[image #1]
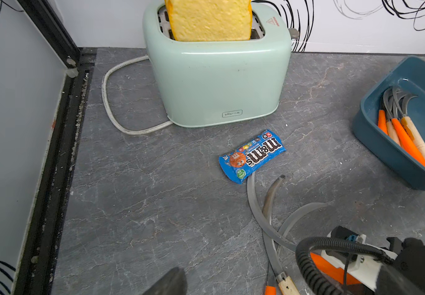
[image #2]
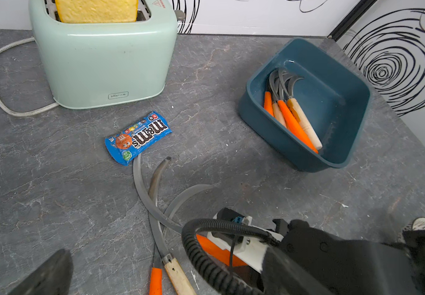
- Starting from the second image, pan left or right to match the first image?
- left
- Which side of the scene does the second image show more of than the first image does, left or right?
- right
